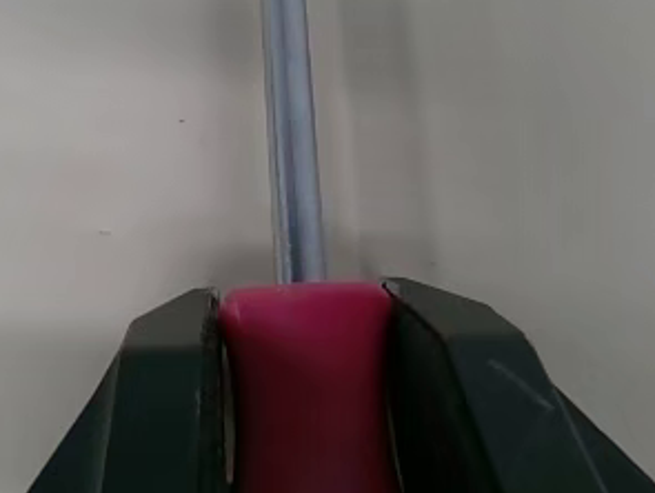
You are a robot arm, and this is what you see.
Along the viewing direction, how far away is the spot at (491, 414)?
about 7.0 centimetres
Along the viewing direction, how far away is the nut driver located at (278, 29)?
about 10.6 centimetres
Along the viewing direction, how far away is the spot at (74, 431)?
about 6.9 centimetres
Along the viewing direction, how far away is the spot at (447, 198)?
about 11.2 centimetres
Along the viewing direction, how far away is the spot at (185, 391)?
about 7.1 centimetres
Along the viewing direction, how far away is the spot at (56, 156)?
about 10.8 centimetres
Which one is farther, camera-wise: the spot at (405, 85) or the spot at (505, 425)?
the spot at (405, 85)
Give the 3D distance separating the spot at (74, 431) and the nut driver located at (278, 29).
about 5.7 centimetres
